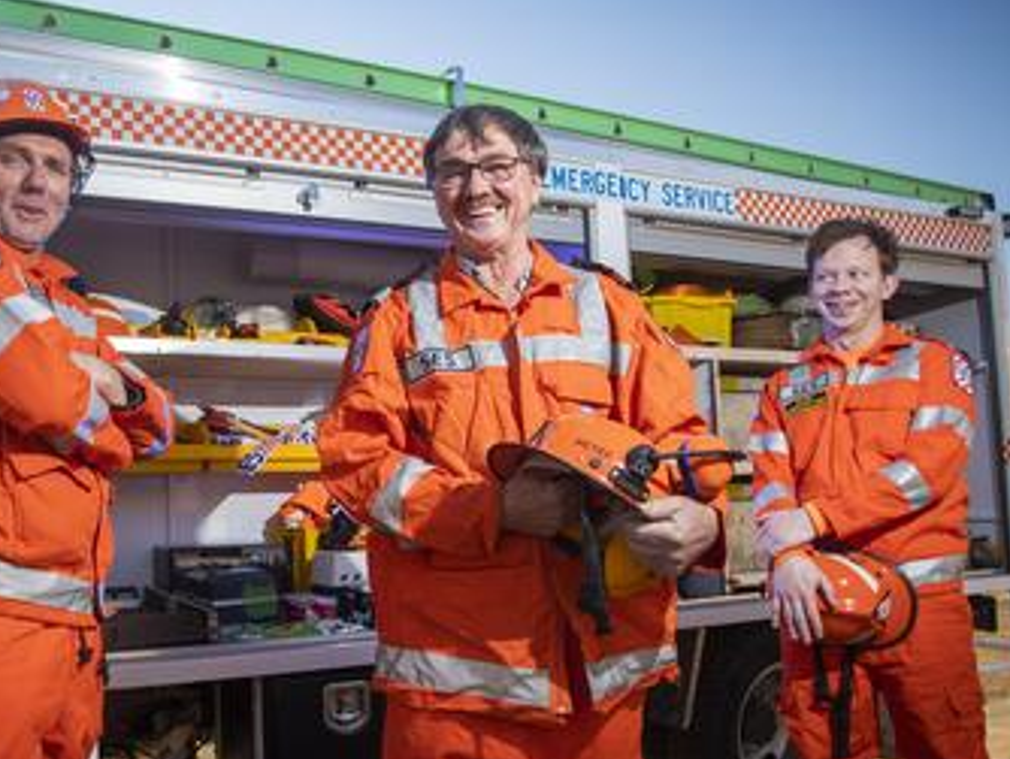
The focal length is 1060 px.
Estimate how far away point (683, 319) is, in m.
4.418
